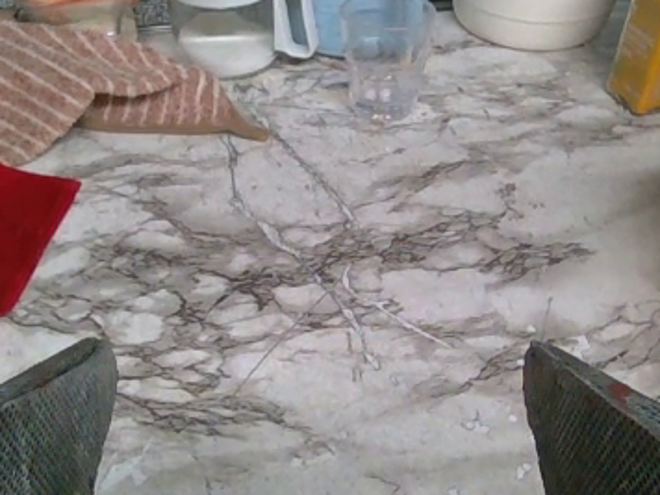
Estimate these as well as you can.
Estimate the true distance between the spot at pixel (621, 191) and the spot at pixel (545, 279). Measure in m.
0.102 metres.

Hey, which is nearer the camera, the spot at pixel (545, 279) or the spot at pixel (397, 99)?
The spot at pixel (545, 279).

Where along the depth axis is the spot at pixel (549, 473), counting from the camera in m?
0.132 metres.

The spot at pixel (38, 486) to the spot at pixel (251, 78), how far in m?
0.479 metres.

